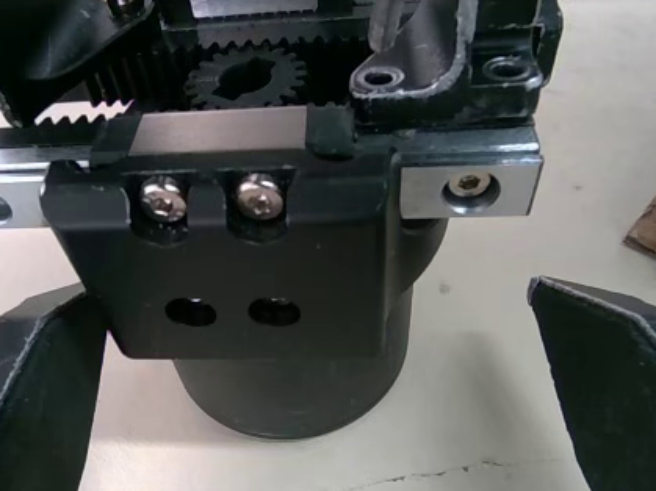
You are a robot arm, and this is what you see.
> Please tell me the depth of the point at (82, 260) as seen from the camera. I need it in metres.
0.064 metres.
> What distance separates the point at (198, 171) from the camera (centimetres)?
6.1 centimetres.
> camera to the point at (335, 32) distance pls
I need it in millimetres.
86 millimetres.
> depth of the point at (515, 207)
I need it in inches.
2.8 inches.
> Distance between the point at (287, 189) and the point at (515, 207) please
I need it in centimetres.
2.7 centimetres.
